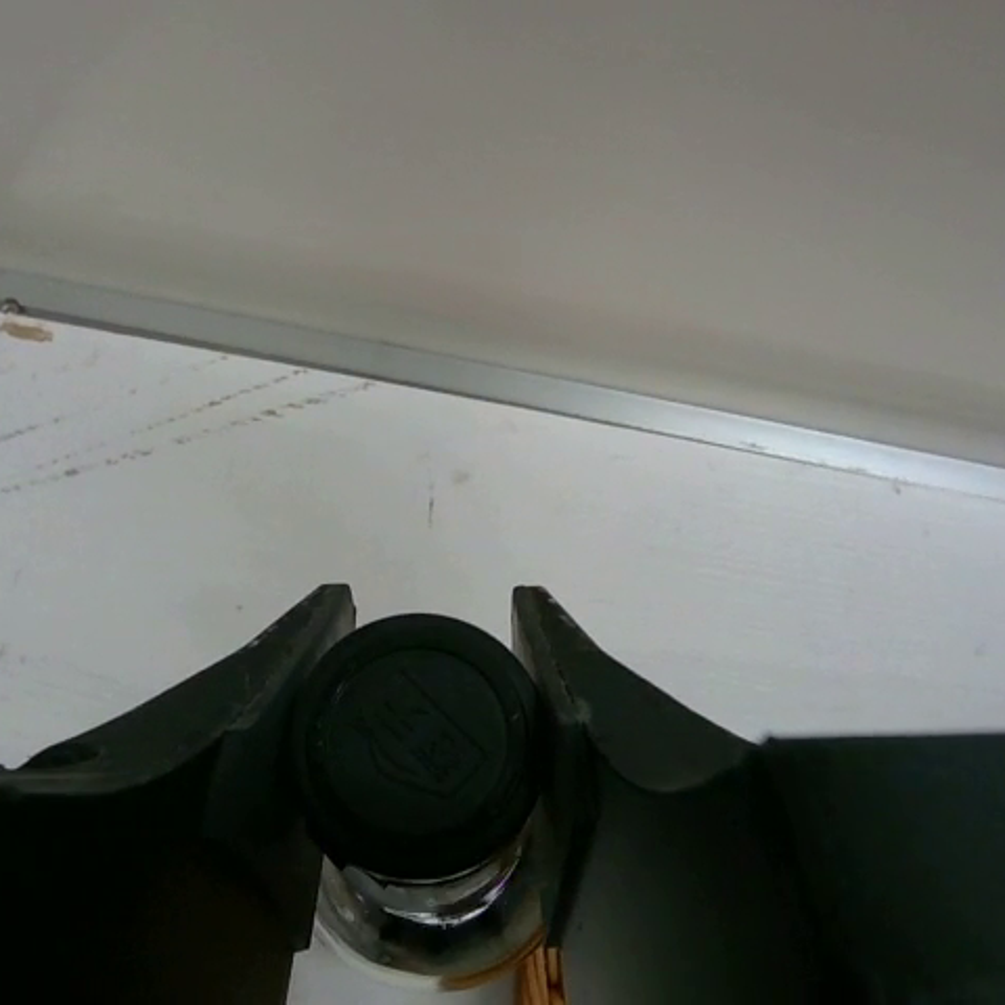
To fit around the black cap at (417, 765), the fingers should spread 3 cm.
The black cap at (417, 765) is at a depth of 10 cm.
